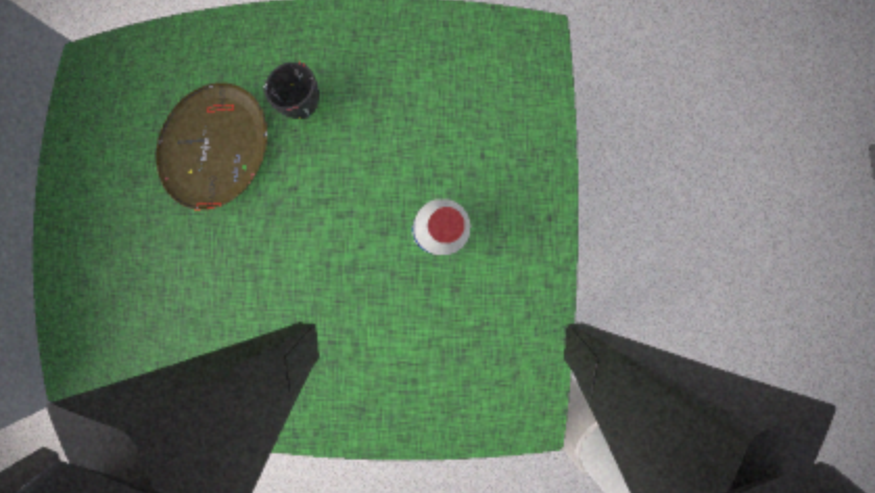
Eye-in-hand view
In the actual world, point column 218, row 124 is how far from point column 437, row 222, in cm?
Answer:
Approx. 30cm.
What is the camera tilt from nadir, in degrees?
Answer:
Approx. 5°.
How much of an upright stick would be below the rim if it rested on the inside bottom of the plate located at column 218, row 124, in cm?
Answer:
Approx. 1cm.
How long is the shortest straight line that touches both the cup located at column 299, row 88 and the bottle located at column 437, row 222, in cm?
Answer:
Approx. 16cm.
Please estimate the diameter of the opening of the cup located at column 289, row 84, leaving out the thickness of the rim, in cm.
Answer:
Approx. 5cm.
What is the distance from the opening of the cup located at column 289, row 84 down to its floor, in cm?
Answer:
Approx. 5cm.
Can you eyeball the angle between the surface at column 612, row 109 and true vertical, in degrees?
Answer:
Approx. 90°.
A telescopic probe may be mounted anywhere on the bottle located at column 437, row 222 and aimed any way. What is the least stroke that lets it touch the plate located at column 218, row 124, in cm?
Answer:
Approx. 18cm.
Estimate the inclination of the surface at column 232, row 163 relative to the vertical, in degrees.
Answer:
Approx. 90°.
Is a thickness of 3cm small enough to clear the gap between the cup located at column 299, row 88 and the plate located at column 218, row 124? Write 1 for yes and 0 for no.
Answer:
0
